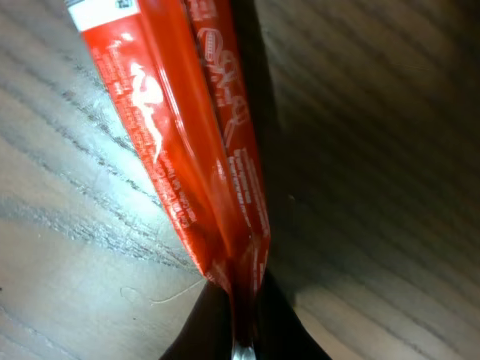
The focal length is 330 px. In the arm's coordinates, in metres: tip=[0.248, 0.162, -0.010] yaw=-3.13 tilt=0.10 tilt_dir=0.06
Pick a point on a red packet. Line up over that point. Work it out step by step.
Red packet: at (160, 41)
Spot straight below the gripper: (233, 297)
Gap right in the image ≈ -0.014 m
Gap up in the image ≈ 0.069 m
Image right, in the arm's axes = (cos(yaw), sin(yaw)) = (cos(-3.13), sin(-3.13)) = (-1.000, -0.012)
Image up, in the arm's axes = (-sin(yaw), cos(yaw)) = (0.012, -1.000)
Move = gap right × image right + gap up × image up = -0.014 × (-1.000, -0.012) + 0.069 × (0.012, -1.000) = (0.015, -0.069) m
Target = tip + move = (0.248, 0.162) + (0.015, -0.069) = (0.263, 0.093) m
Distance to move = √(0.015² + (-0.069)²) = 0.071 m
Already lined up (within 0.02 m)? 0.071 ≥ 0.02, so no
